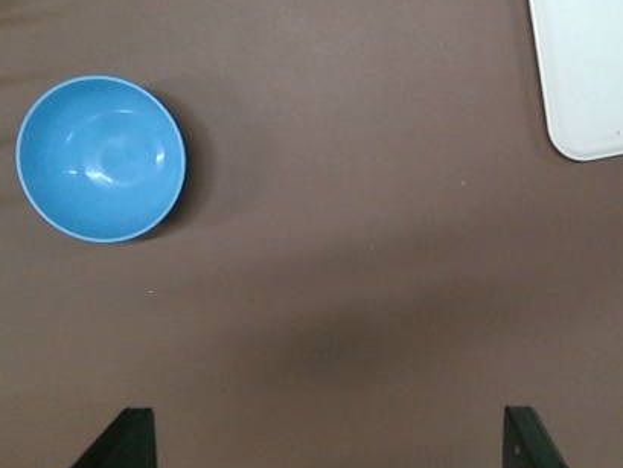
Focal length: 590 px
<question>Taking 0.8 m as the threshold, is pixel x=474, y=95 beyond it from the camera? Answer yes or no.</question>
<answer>No</answer>
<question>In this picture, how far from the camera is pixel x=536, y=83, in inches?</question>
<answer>Roughly 19.8 in from the viewpoint.</answer>
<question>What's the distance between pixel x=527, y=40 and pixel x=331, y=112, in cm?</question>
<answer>I get 18.6 cm.</answer>
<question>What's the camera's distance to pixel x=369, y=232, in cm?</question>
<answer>About 53.4 cm.</answer>
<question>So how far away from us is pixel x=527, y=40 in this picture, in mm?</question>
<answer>Somewhere near 496 mm.</answer>
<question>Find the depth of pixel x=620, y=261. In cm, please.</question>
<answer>That's 52.4 cm.</answer>
